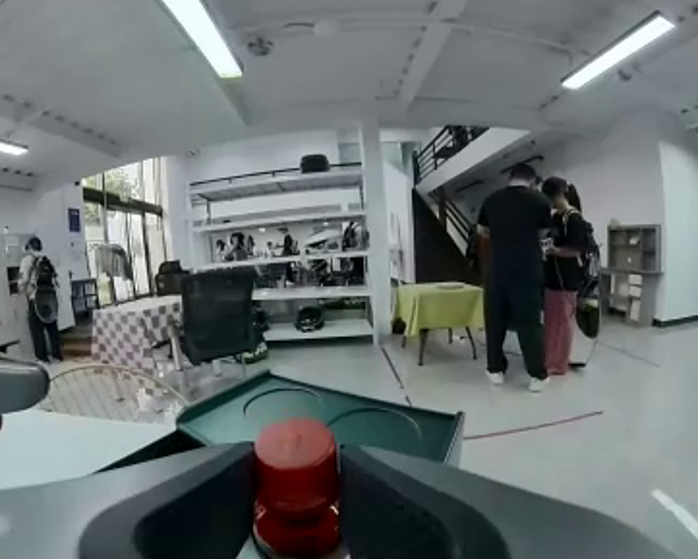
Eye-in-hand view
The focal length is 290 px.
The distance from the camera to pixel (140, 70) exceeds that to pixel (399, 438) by 1.7m.
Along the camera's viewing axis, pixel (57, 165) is 3.0m out.
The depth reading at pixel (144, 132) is 3.1m.
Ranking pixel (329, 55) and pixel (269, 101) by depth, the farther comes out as pixel (269, 101).
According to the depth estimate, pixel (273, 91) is 3.0m from the camera.
